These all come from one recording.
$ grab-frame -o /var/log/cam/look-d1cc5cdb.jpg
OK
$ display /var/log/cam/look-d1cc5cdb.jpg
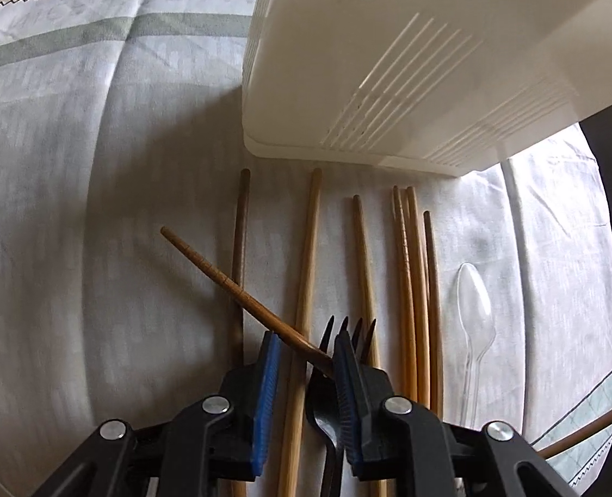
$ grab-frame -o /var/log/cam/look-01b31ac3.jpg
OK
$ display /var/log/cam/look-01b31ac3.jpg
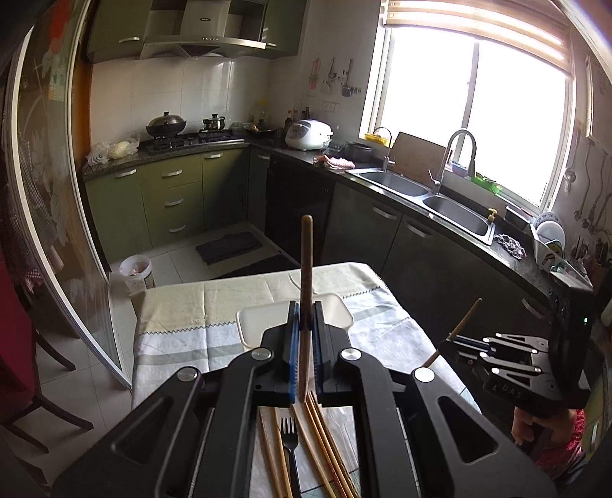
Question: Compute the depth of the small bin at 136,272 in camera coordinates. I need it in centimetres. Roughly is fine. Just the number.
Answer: 128

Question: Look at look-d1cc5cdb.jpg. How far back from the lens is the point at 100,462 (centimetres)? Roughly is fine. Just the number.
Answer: 5

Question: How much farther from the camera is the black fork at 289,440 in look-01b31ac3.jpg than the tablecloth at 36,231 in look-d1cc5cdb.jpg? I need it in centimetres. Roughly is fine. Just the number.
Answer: 16

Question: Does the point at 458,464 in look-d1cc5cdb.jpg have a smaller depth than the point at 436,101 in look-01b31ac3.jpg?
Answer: Yes.

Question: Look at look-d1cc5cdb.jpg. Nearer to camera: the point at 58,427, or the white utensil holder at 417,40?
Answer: white utensil holder at 417,40

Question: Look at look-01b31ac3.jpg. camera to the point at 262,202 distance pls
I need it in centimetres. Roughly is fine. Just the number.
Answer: 176

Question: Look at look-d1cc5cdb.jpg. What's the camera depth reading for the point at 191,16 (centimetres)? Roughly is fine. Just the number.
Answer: 15

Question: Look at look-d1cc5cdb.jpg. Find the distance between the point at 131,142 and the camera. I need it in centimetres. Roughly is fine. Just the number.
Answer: 13

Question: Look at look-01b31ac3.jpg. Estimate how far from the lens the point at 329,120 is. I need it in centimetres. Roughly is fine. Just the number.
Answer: 168

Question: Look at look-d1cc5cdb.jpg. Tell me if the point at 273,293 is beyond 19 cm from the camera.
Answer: No.

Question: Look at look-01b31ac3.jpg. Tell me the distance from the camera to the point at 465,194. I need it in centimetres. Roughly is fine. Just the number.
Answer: 114

